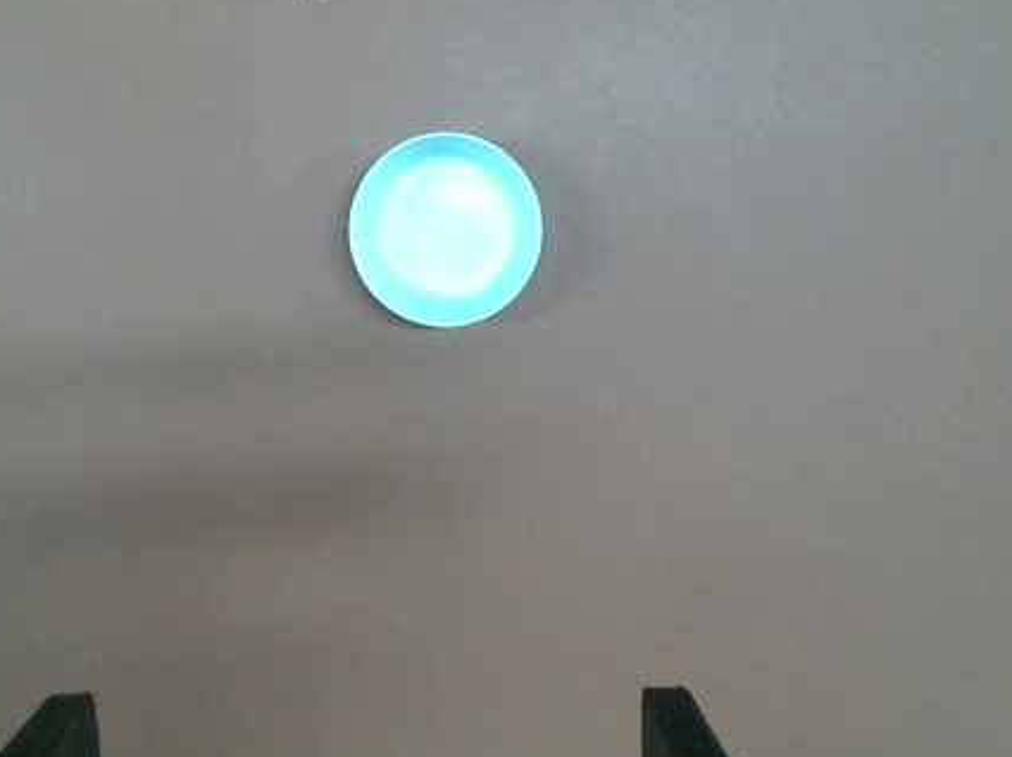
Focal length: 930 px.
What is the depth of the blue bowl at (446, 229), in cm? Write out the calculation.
Real size ≈ 12.5 cm
Edge pixels: (357, 273), (532, 186)
Size in the image = sqrt((532 - 357)^2 + (273 - 186)^2) = 195 px
Depth = focal length * real size / size in the image = 930 * 12.5 / 195 = 59.6 cm
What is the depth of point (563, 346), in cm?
62.5
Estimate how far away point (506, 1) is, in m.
0.58
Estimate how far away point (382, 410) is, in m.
0.64
